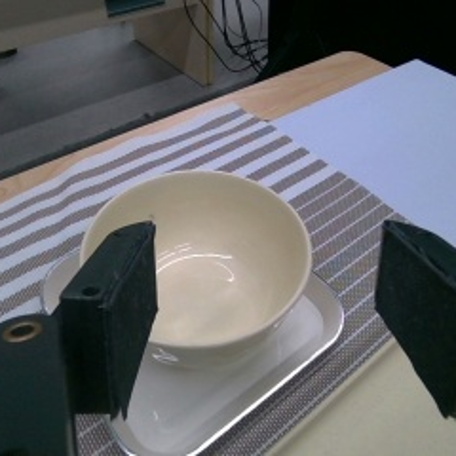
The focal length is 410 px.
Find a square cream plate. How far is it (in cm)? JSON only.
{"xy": [192, 403], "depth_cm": 22.5}
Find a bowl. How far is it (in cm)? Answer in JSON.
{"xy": [230, 242], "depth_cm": 27.2}
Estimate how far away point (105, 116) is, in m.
1.52
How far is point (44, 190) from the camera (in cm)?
34.7
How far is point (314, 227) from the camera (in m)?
0.32
